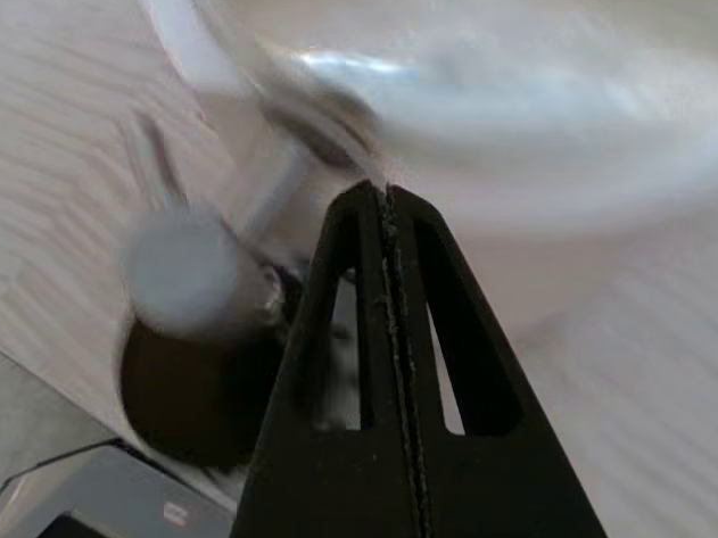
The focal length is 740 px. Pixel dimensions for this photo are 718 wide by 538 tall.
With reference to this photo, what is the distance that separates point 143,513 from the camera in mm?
862

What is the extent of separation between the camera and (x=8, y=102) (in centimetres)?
45.4

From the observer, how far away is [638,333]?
385 mm

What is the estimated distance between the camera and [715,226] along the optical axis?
1.294 ft

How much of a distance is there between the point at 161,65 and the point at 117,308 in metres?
0.154

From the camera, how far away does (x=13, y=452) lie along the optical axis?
1.093 meters

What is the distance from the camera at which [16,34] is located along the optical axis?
46.6 centimetres

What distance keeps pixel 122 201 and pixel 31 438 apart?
2.663ft

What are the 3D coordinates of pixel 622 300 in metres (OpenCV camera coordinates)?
(0.136, 0.016, 0.390)

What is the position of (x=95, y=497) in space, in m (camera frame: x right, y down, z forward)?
(-0.319, 0.275, 0.871)

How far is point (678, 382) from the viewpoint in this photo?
0.377 m

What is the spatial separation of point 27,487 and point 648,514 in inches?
30.07

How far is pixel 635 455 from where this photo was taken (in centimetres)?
37.1

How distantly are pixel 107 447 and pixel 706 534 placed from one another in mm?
714
